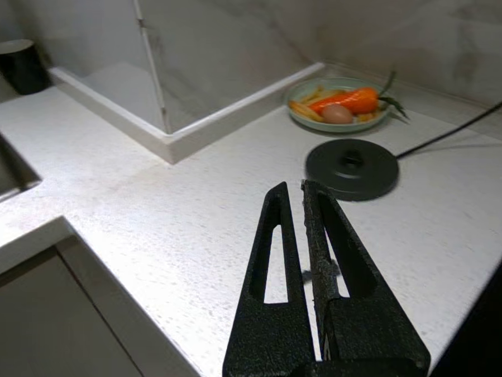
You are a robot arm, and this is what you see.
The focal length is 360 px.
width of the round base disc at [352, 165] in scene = 5.3in
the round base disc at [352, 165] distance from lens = 20.9in
